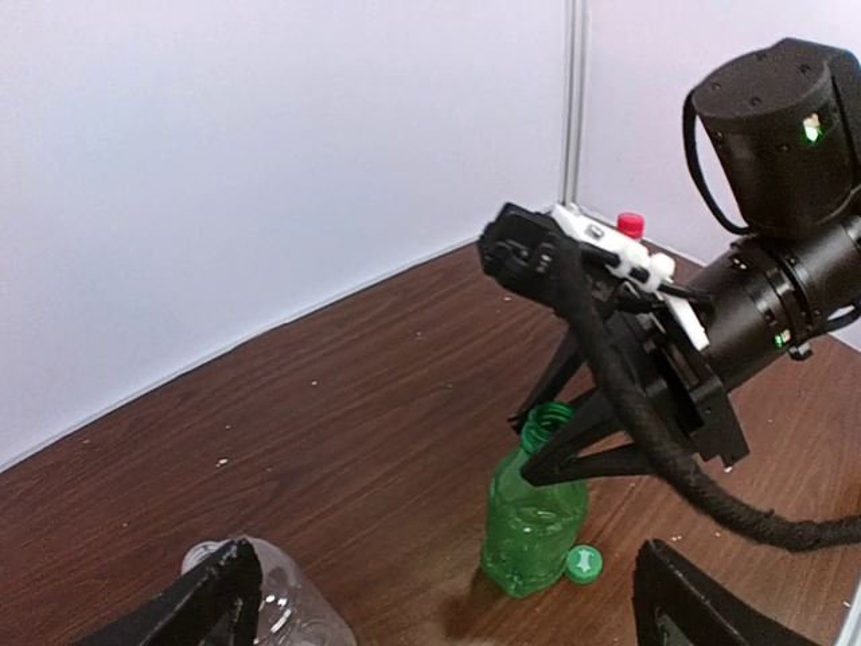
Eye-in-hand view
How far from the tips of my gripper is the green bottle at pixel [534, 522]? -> Approximately 6 inches.
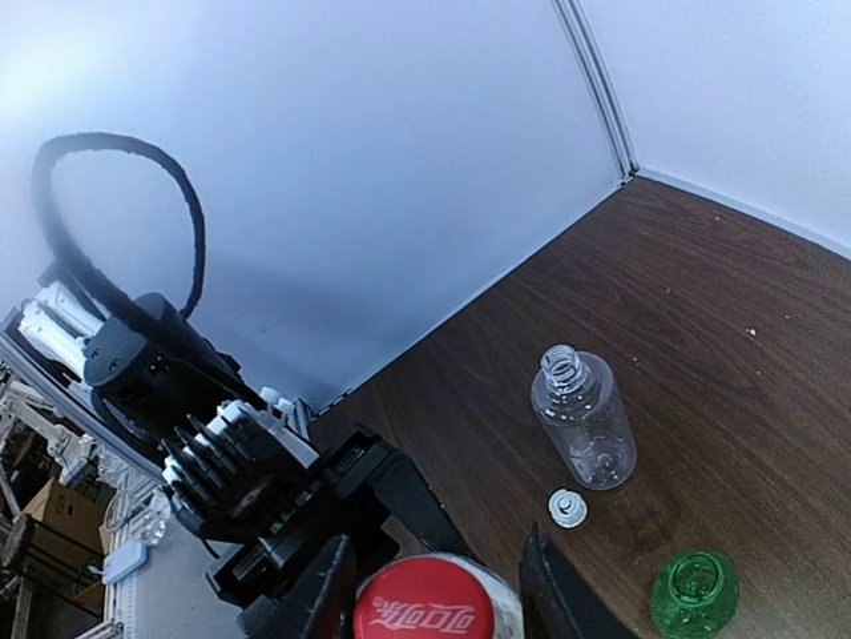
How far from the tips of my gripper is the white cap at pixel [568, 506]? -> Approximately 13 inches.
